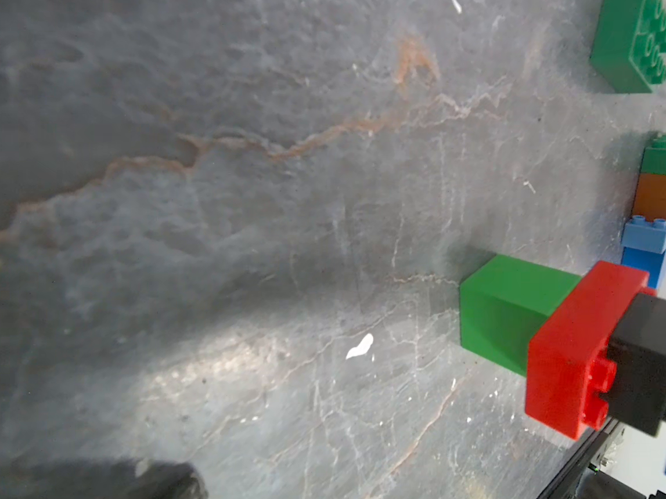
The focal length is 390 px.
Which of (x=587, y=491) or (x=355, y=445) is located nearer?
(x=587, y=491)

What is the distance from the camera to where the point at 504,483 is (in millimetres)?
252

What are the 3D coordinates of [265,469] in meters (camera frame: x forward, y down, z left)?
(0.111, 0.059, 0.018)

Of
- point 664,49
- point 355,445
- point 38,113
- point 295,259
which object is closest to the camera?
point 38,113

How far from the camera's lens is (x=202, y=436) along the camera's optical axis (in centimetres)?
9.7

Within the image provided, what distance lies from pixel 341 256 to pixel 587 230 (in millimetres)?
222

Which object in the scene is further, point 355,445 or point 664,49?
point 664,49

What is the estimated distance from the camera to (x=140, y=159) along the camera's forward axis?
0.08 m

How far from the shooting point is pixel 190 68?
0.259ft

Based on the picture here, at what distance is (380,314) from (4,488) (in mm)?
93

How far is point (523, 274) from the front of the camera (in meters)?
0.15

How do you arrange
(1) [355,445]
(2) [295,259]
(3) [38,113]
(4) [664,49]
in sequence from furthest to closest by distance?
1. (4) [664,49]
2. (1) [355,445]
3. (2) [295,259]
4. (3) [38,113]

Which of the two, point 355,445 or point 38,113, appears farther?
point 355,445

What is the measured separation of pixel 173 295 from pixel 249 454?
0.05m

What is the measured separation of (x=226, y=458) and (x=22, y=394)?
0.154 feet

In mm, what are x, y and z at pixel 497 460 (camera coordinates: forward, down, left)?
(233, 129, -107)

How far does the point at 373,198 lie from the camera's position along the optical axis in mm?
115

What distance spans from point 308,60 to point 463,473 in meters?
0.21

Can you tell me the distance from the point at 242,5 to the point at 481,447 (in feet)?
0.73

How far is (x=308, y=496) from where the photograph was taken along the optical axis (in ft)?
0.41

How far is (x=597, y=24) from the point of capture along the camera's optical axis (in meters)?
0.19

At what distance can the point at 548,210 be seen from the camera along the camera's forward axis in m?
0.20

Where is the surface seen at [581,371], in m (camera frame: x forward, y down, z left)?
(0.110, 0.035, -0.077)
